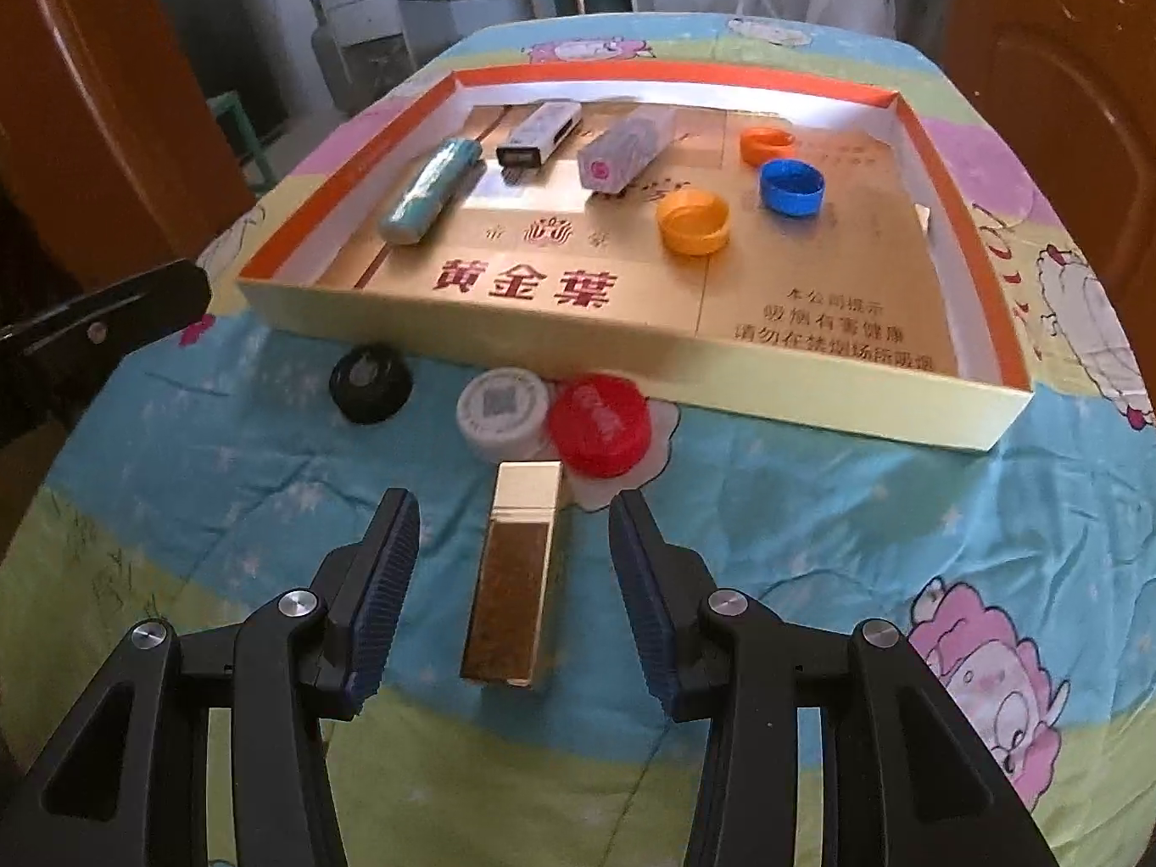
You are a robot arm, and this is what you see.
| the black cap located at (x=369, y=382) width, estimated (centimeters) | 3.0 |
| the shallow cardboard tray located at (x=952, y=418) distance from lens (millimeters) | 114 |
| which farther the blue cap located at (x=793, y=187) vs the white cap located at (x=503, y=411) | blue cap |
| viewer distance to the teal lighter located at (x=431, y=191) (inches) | 9.7 |
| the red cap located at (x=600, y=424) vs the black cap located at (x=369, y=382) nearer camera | red cap |
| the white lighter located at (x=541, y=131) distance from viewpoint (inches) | 10.5 |
